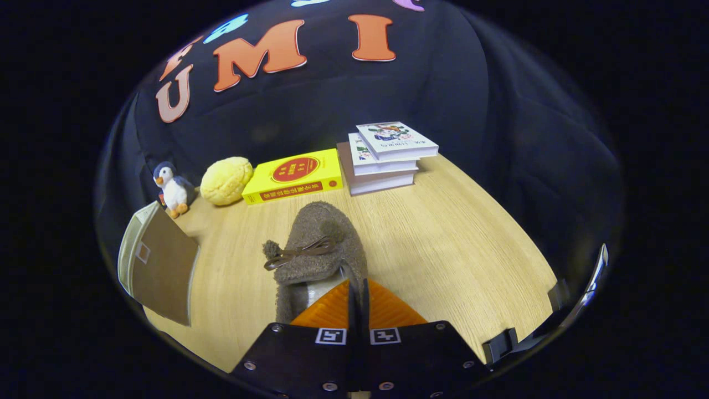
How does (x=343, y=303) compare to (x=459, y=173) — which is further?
(x=459, y=173)

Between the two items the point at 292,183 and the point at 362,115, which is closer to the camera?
the point at 292,183

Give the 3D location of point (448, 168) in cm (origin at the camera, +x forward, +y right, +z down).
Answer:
(48.1, 26.0, -12.7)

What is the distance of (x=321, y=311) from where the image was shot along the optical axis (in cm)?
8.9

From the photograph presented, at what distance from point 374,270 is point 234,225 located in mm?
350

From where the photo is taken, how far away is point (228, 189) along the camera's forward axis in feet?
1.26

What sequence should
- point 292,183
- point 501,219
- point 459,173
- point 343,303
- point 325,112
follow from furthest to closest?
1. point 325,112
2. point 459,173
3. point 292,183
4. point 501,219
5. point 343,303

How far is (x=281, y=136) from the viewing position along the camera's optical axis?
574 millimetres

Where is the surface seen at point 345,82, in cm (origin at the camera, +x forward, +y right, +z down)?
(47.6, -4.8, -48.1)

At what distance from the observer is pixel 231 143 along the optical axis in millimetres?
543

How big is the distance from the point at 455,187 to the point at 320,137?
0.49 m

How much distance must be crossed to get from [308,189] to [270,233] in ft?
0.50

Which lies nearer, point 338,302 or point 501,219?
point 338,302

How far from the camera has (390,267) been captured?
26.5 cm

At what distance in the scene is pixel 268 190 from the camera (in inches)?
16.02

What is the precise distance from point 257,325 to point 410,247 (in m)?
0.29

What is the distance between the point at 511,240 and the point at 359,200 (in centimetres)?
34.4

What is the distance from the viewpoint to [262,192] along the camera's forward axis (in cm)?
40.7

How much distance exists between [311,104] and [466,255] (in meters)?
0.66

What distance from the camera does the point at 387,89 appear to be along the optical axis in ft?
1.68

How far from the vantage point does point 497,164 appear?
0.62 m

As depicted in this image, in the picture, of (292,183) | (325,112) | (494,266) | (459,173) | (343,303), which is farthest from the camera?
(325,112)

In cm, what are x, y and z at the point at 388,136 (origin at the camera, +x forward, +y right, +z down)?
(44.3, 7.5, -21.1)
